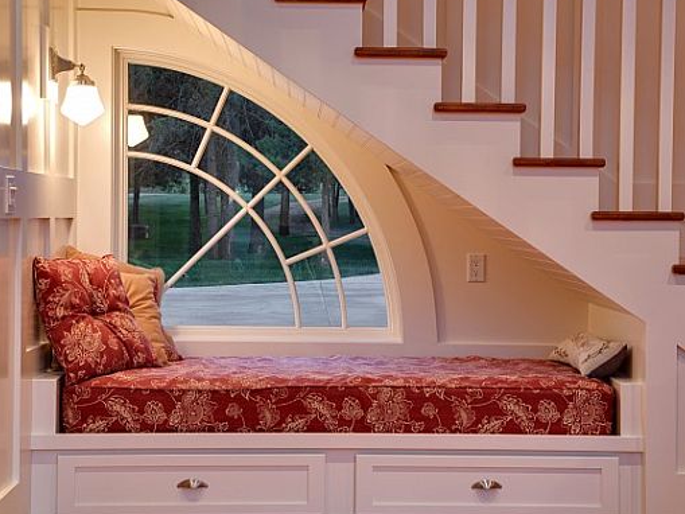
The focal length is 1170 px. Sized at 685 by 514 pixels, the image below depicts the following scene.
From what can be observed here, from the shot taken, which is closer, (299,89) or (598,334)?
(299,89)

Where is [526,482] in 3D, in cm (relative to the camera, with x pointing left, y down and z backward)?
(-60, 74, -380)

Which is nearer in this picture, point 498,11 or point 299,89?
point 299,89

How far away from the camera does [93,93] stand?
4.02 m

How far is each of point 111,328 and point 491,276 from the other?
5.03 feet

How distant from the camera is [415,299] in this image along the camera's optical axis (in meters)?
4.58

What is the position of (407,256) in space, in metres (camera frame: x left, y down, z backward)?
(-0.25, 0.00, -4.59)

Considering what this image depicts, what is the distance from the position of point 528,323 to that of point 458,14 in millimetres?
1237

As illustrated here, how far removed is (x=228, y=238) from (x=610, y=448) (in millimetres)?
1766

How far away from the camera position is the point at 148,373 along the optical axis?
3.92m

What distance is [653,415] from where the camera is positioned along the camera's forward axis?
3.75 metres

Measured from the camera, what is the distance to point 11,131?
349 centimetres

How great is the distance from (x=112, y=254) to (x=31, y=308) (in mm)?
775

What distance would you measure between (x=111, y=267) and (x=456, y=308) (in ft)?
4.48

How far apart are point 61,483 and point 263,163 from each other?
5.08 ft

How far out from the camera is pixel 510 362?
4.36 m

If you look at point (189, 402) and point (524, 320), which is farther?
point (524, 320)

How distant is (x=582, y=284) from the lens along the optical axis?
3930mm

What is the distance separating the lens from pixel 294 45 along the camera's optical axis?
359 cm

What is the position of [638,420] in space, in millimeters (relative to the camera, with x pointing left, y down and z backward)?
(-966, 533, -3789)

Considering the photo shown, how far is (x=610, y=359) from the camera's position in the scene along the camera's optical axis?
12.7 ft
